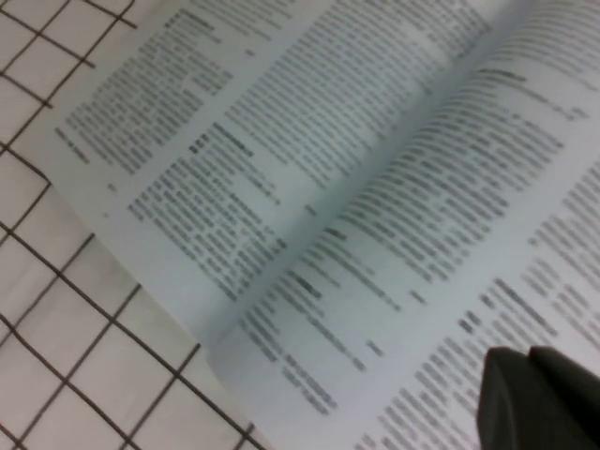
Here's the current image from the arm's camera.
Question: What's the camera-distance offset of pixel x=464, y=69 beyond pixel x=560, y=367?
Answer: 0.218m

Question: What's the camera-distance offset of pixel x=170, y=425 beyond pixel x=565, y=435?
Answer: 0.209m

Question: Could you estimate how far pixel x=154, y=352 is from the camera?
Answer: 0.306m

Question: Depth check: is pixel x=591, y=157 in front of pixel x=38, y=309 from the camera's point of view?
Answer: yes

